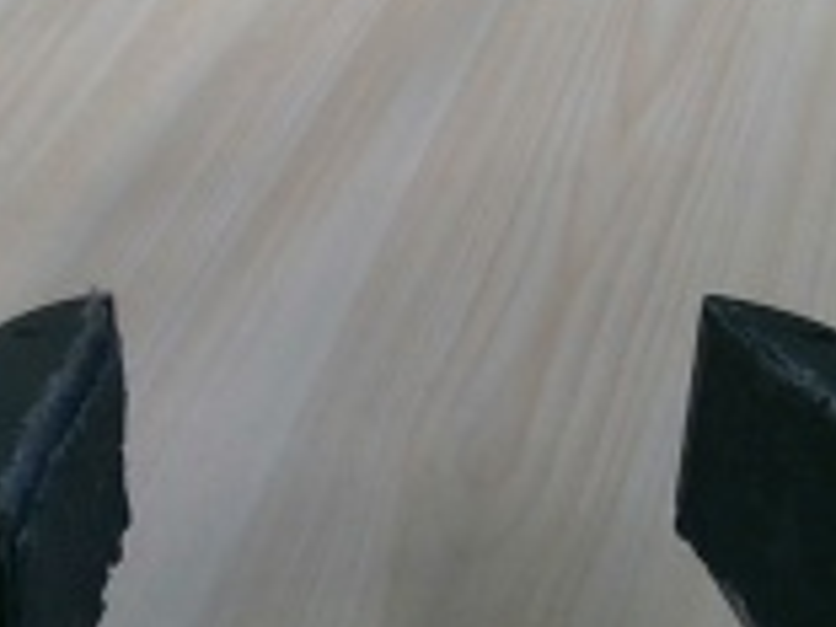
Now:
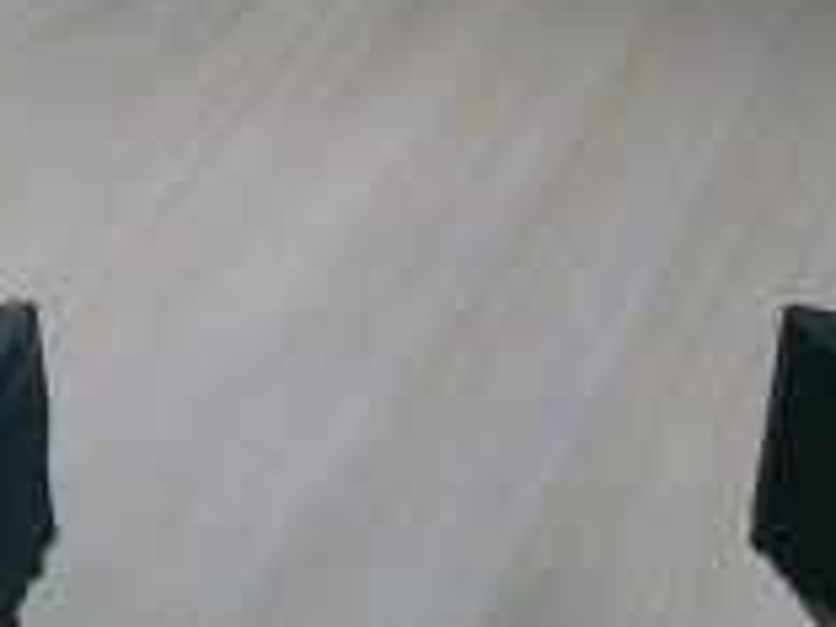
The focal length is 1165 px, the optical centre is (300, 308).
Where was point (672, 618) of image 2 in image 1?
[364, 625]
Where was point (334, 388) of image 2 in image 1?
hidden
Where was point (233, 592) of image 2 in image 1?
out of view
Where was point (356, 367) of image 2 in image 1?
hidden
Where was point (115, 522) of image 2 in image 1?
out of view
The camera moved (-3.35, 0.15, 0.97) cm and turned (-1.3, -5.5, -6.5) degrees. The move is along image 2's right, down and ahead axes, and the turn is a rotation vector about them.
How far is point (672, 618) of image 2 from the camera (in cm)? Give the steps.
Same point in image 1: (364, 625)
Lens distortion: small
Without the rotation = (364, 625) rotated by (1.3, 5.5, 6.5) degrees = (441, 611)
Disparity in x = 441 − 672 = -231 px
Pixels from centre = 441 − 300 = 141 px
Depth = (focal length × move right − pixels from centre × move ahead) ÷ disparity = (1165 × (-3.35) − 141 × 0.97) ÷ (-231) = (-3902.75 − 136.77) ÷ (-231) = -4039.52 ÷ (-231) = 17.5 cm
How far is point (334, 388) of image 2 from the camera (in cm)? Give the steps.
Same point in image 1: hidden, so can't triangulate
Depth by eye ≈ 20.2 cm
